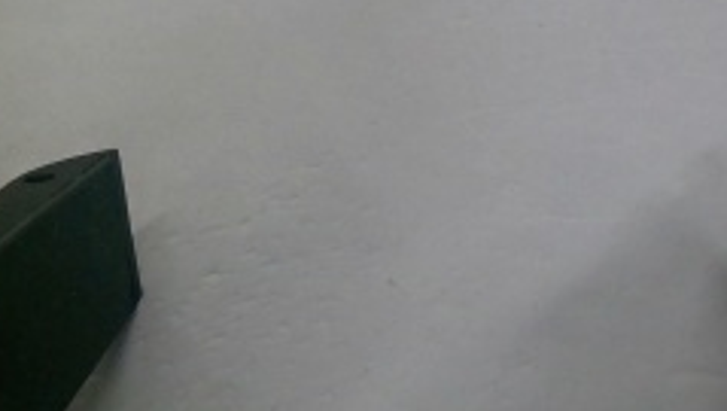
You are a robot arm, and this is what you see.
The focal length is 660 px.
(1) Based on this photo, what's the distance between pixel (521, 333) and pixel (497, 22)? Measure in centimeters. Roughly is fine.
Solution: 6 centimetres.
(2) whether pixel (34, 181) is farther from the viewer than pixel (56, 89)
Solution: Nope.
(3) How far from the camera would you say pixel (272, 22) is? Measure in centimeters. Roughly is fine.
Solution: 12 centimetres.
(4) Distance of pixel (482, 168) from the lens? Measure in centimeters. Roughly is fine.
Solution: 11 centimetres.
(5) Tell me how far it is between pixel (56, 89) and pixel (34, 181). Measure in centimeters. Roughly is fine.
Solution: 4 centimetres.
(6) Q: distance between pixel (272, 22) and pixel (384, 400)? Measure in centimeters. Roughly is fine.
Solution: 7 centimetres.
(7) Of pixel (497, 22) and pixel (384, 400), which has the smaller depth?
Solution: Pixel (384, 400).
